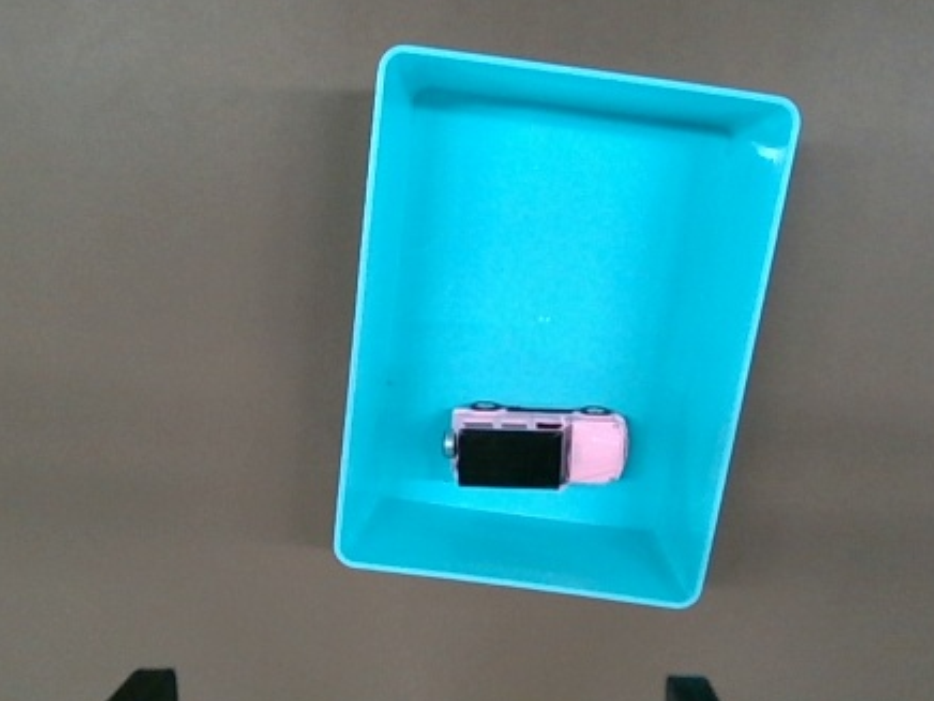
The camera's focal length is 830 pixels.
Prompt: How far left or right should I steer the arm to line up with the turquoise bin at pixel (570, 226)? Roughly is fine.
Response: right: 7 centimetres

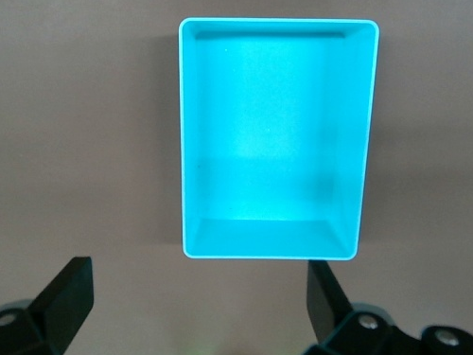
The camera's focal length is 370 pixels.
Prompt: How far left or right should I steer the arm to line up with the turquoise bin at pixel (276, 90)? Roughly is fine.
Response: right: 9 centimetres

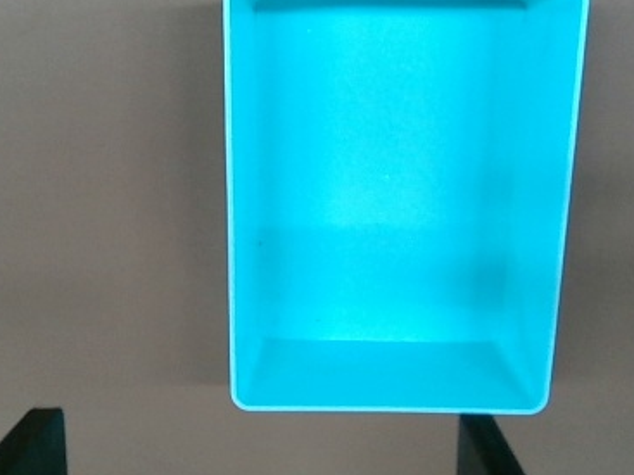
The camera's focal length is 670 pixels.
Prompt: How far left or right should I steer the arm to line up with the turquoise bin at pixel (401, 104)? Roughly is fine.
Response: right: 9 centimetres

